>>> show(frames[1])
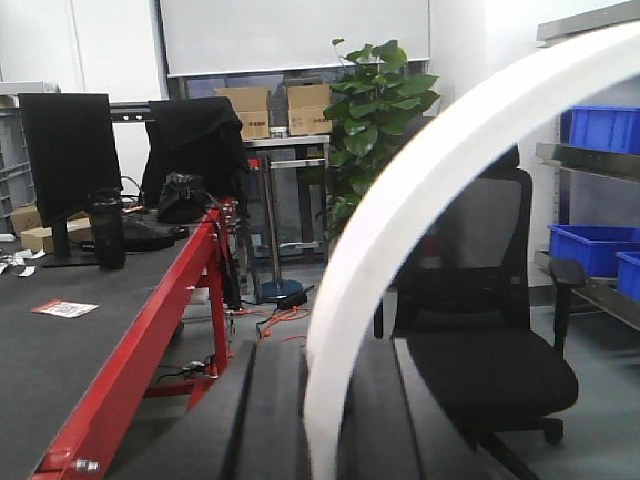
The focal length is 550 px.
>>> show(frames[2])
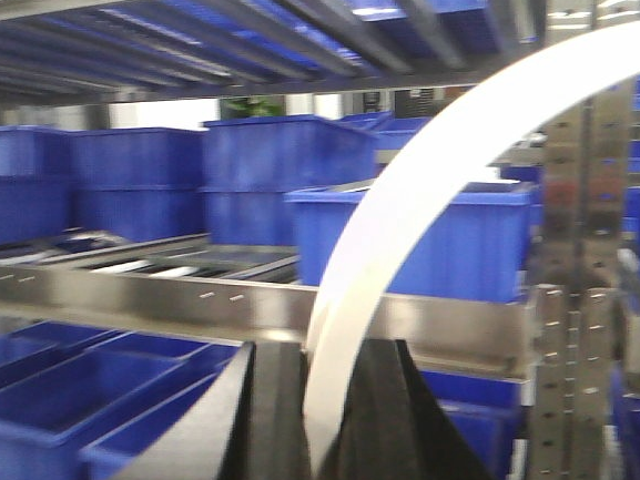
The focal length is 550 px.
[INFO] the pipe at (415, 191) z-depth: 0.09 meters
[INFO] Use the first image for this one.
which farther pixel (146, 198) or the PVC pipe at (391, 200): Pixel (146, 198)
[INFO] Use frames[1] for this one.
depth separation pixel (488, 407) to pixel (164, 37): 2.00 meters
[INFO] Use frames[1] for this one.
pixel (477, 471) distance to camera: 0.07 meters
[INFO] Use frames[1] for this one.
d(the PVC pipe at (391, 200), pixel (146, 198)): 2.25 meters
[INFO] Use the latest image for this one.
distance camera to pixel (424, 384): 0.10 meters
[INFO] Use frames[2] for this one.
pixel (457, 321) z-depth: 0.76 meters
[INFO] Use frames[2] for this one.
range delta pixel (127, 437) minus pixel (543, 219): 0.44 meters
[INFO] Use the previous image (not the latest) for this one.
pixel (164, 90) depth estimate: 3.33 meters
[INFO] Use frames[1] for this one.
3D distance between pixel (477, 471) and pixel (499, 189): 1.81 meters
